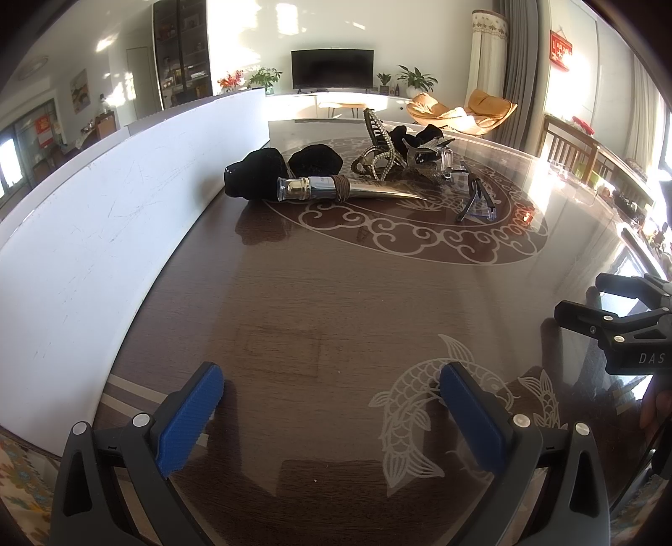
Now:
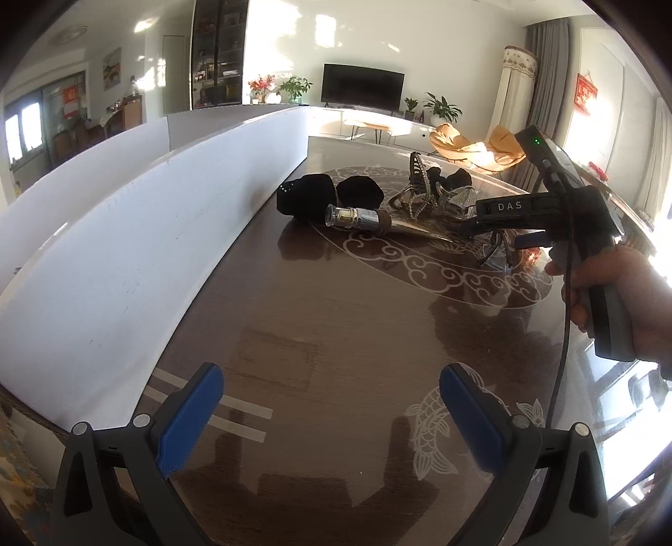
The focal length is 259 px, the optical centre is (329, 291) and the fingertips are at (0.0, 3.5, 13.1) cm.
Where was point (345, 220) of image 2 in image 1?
[297, 191]
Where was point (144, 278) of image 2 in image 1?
[82, 284]
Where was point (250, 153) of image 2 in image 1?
[192, 140]
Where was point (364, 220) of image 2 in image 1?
[318, 188]
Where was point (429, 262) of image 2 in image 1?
[399, 223]
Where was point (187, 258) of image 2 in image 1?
[130, 258]
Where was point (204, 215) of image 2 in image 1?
[143, 212]
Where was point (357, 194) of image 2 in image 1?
[313, 163]
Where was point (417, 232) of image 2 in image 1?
[383, 193]
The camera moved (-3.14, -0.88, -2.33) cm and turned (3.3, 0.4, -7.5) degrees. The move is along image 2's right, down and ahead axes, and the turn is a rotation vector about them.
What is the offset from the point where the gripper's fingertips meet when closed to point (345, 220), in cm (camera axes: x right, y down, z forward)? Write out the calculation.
In image 1: (297, 191)
Lens distortion: small
Corrected for the turn = (297, 191) rotated by (-3.3, -0.4, 7.5) degrees = (308, 204)
Disparity in x = 308 - 345 = -37 px
Pixels from centre = 308 - 329 = -21 px
Depth = (focal length × move right - pixels from centre × move ahead) / disparity = (259 × (-3.14) - (-21) × (-2.33)) / (-37) = (-813.26 - 48.93) / (-37) = -862.19 / (-37) = 23.3 cm
Right of the camera ≈ 1.5 cm
Down from the camera ≈ -6.6 cm
Offset = (right, down, depth) - fingertips = (1.5, -6.6, 23.3) - (0.0, 3.5, 13.1) = (1.5, -10.1, 10.2) cm
Would the fingertips close on that exact spot? no
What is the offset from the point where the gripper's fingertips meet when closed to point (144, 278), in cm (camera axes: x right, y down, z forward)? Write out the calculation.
In image 1: (82, 284)
Lens distortion: too large to triangulate
Estimated depth ≈ 11.2 cm
Right of the camera ≈ -9.8 cm
Down from the camera ≈ -0.7 cm
Offset = (right, down, depth) - fingertips = (-9.8, -0.7, 11.2) - (0.0, 3.5, 13.1) = (-9.8, -4.2, -1.9) cm
Would the fingertips close on that exact spot? no
